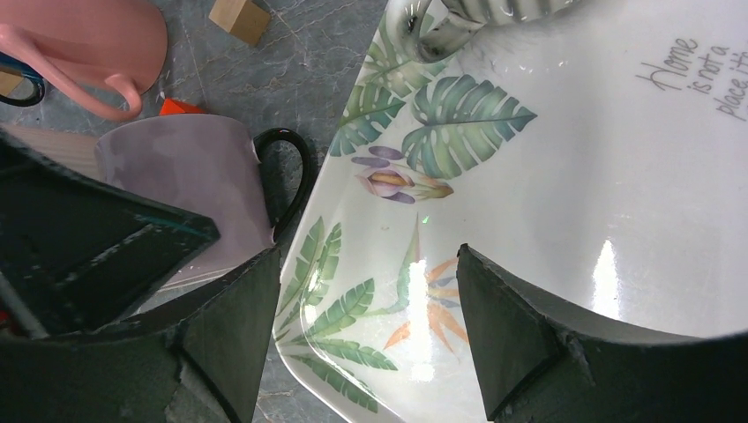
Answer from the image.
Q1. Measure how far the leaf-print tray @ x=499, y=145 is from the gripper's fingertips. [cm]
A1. 9.6

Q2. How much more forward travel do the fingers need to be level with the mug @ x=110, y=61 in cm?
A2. 18.7

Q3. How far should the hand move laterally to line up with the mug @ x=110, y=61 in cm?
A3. left by 19.6

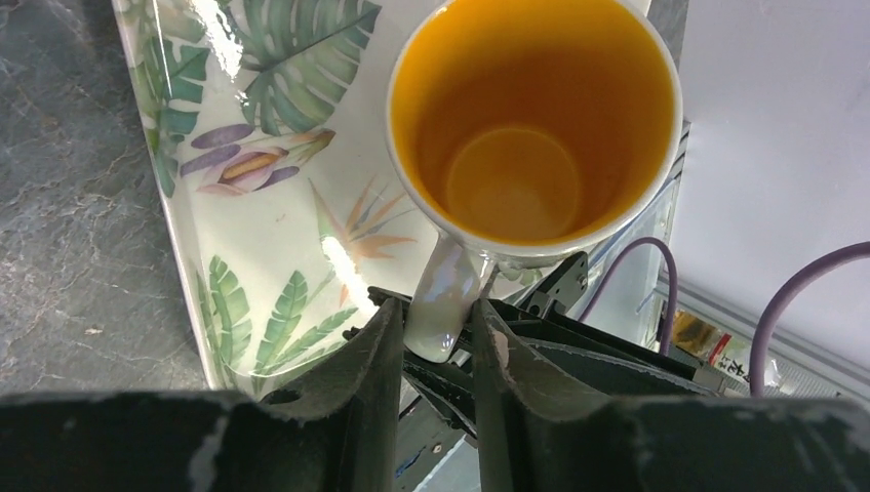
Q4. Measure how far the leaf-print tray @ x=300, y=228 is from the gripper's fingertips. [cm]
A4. 9.1

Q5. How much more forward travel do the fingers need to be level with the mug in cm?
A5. 4.4

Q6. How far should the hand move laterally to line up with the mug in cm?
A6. right by 3.2

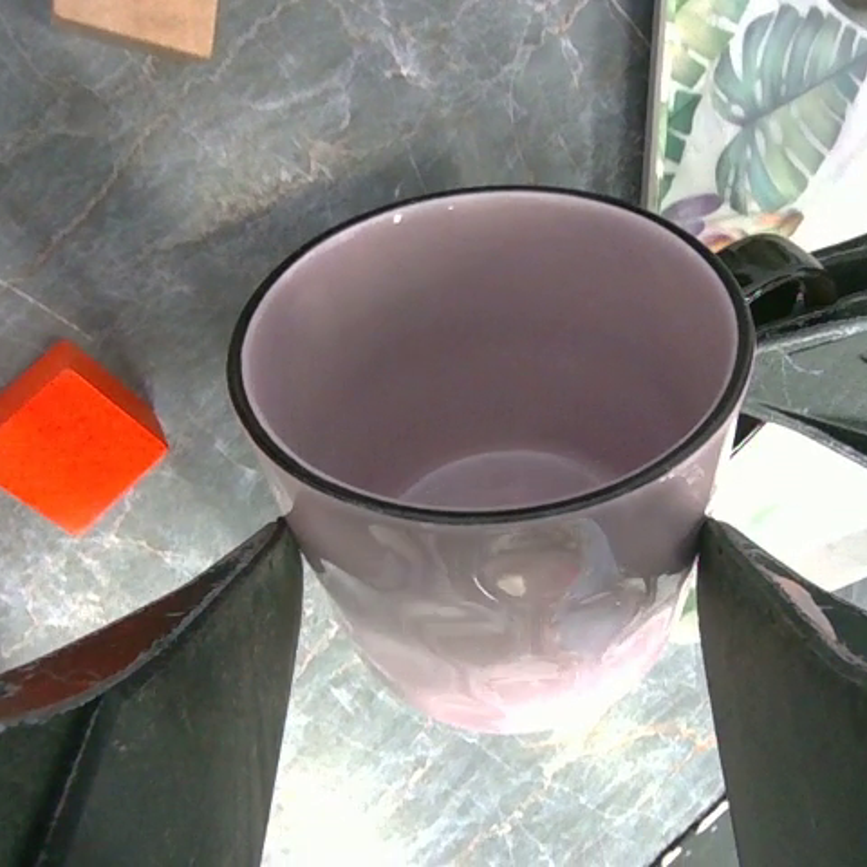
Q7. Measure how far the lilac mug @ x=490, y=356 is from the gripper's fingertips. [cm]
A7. 4.3

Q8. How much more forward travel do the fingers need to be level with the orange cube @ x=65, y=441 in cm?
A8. 1.2

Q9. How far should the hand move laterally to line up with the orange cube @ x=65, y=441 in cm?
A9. left by 8.2

